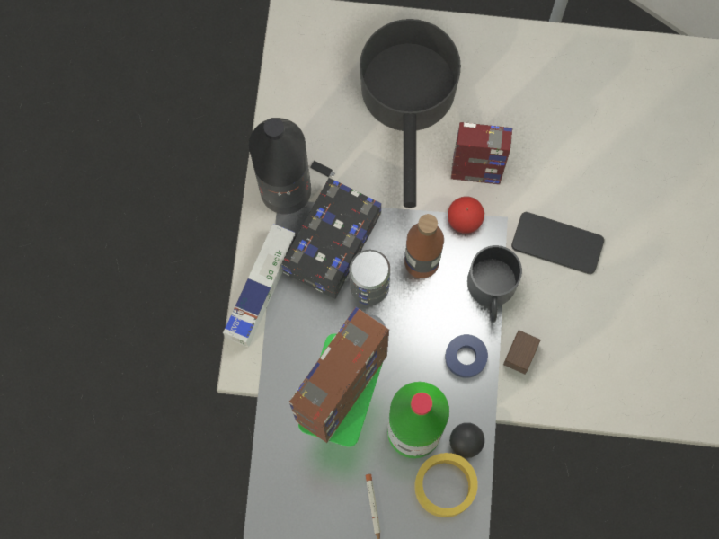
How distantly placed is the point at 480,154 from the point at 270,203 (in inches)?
14.17

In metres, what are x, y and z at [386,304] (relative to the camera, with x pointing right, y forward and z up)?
(0.046, 2.305, -0.058)

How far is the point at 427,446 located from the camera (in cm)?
209.6

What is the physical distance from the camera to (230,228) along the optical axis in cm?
330.3

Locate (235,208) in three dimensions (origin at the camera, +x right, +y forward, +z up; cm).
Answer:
(-29.7, 331.5, 14.6)

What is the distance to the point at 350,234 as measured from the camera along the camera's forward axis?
227.0 centimetres

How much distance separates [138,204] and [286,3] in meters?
1.017

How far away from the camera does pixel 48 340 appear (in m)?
3.238

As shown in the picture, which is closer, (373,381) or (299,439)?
(373,381)

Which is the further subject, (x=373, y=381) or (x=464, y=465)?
(x=464, y=465)

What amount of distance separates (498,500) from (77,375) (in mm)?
1018

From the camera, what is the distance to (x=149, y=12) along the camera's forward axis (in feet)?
11.291

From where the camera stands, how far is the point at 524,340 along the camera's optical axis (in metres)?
2.251

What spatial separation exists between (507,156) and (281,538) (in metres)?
0.712

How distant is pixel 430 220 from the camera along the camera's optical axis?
210.0 centimetres

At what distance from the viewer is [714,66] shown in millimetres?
2407

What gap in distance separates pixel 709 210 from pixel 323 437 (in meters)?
0.825

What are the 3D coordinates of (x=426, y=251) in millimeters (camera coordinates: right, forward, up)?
(105, 2168, 28)

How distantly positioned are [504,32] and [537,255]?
0.410 meters

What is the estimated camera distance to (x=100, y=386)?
10.536 feet
